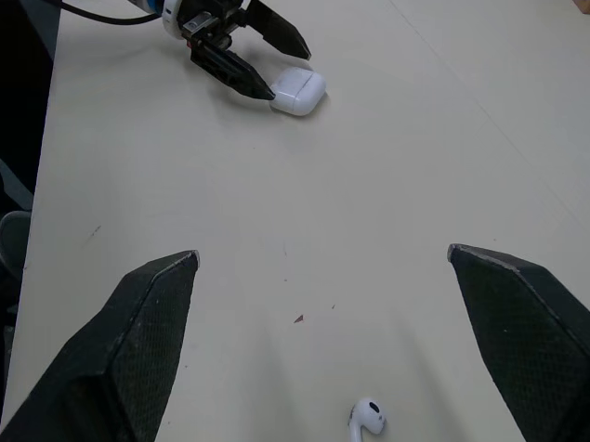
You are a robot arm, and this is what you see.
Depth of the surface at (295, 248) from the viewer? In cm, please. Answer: 25cm
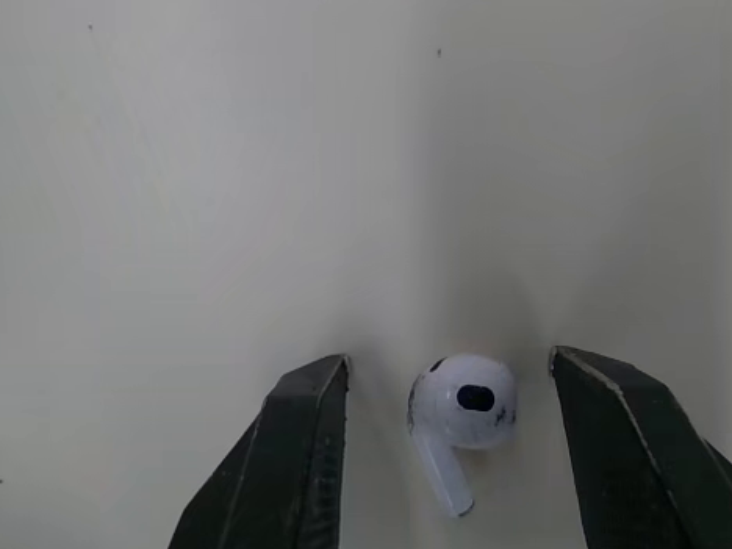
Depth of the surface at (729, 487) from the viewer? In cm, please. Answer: 6cm
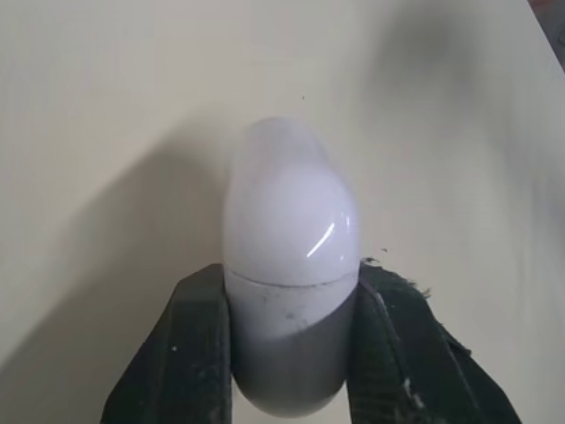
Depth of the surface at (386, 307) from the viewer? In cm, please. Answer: 7cm
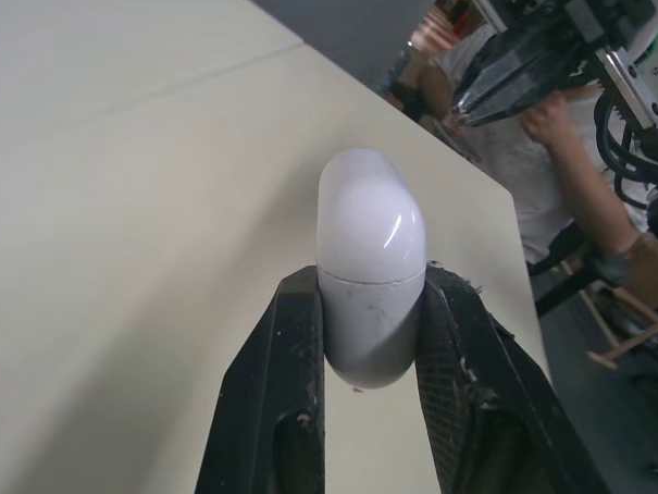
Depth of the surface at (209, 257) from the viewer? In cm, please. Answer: 22cm
